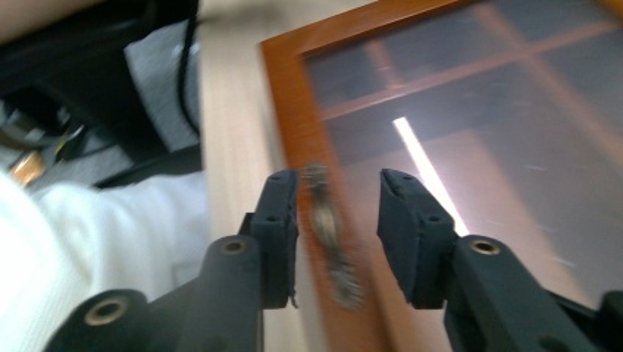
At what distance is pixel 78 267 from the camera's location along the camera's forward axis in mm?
228

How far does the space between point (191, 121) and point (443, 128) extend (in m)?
0.308

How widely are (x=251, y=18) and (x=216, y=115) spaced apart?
0.124 m

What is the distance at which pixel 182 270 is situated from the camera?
0.895ft

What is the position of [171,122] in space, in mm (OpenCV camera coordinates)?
(-543, -207, 1238)

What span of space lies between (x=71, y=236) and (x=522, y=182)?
318 millimetres

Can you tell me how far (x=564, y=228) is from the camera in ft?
0.522

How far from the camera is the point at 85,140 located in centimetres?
134.2

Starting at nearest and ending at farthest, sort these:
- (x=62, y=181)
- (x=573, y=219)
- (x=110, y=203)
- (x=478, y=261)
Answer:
(x=478, y=261), (x=573, y=219), (x=110, y=203), (x=62, y=181)

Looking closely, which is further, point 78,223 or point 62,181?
point 62,181

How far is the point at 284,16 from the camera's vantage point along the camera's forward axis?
1.009ft

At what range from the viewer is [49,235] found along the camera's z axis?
23.1 cm

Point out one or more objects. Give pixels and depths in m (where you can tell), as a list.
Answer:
- small metal clasp [329,228]
- box [456,109]: 0.201 m

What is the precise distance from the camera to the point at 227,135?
0.247m

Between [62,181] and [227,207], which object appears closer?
[227,207]

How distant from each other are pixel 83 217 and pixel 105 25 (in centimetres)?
17.8

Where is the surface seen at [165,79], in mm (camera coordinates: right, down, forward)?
(-633, -417, 1382)

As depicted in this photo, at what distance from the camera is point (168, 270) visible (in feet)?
0.883
